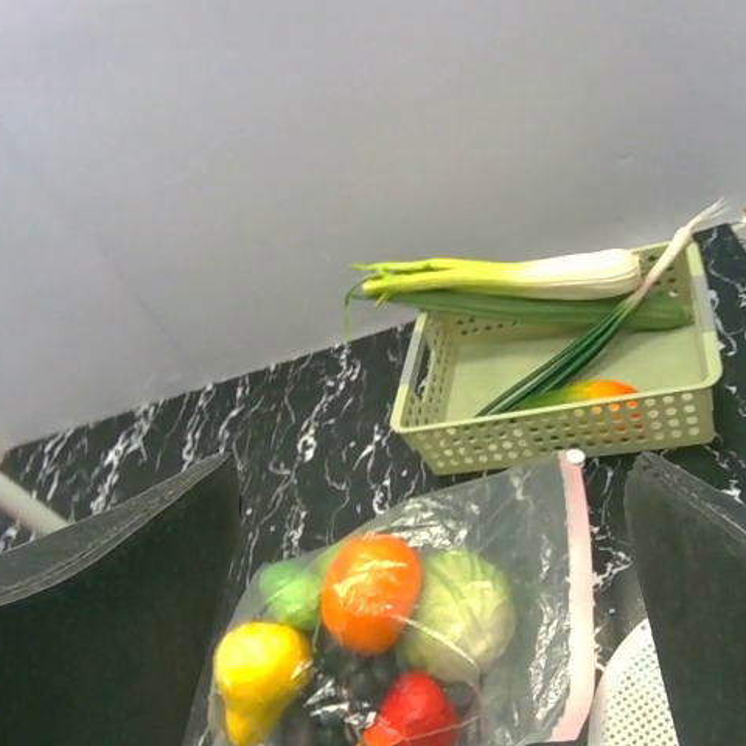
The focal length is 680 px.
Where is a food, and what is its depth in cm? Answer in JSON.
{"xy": [376, 574], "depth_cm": 47.8}
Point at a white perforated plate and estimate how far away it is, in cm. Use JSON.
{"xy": [628, 715], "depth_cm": 40.3}
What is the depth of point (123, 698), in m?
0.094
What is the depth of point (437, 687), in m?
0.471
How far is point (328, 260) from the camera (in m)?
0.842
